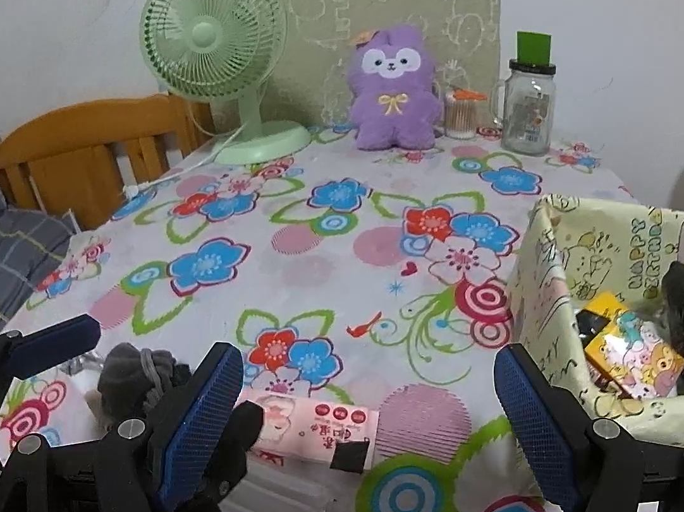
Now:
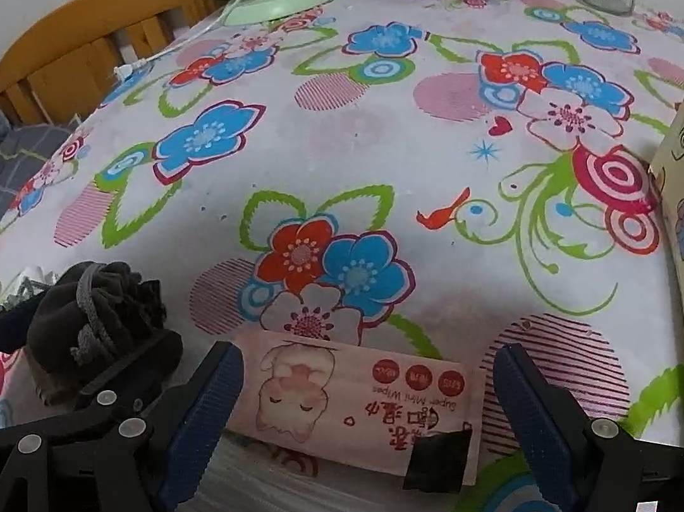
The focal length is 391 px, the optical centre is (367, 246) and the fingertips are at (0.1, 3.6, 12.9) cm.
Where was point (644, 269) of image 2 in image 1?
[492, 357]
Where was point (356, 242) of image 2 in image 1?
[309, 344]
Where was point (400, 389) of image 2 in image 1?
[330, 419]
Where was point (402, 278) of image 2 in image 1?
[335, 364]
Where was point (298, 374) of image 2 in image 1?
[274, 410]
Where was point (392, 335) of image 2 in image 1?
[327, 393]
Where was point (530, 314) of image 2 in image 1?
[409, 384]
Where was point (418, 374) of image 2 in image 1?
[340, 412]
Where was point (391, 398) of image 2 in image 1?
[324, 422]
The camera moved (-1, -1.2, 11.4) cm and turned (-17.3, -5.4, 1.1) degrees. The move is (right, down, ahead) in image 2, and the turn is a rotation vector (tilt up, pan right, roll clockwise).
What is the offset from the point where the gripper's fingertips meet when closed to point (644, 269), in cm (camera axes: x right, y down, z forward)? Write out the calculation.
Same point in image 1: (492, 357)
Lens distortion: too large to triangulate
Estimated depth ≈ 13.8 cm
Right of the camera ≈ 12.0 cm
Down from the camera ≈ 1.0 cm
Offset = (right, down, depth) - fingertips = (12.0, 1.0, 13.8) - (0.1, 3.6, 12.9) = (11.9, -2.6, 0.9) cm
Would the fingertips close on that exact spot? no
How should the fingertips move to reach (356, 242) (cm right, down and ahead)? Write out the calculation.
Same point in image 1: (309, 344)
Lens distortion: too large to triangulate
Estimated depth ≈ 16.9 cm
Right of the camera = (x - centre x) · depth / focal length = (356 - 367) · 16.9 / 391 = -0.5 cm
Down from the camera = (y - centre y) · depth / focal length = (242 - 246) · 16.9 / 391 = -0.2 cm
Offset = (right, down, depth) - fingertips = (-0.5, -0.2, 16.9) - (0.1, 3.6, 12.9) = (-0.6, -3.8, 4.0) cm
Would the fingertips close on that exact spot? no
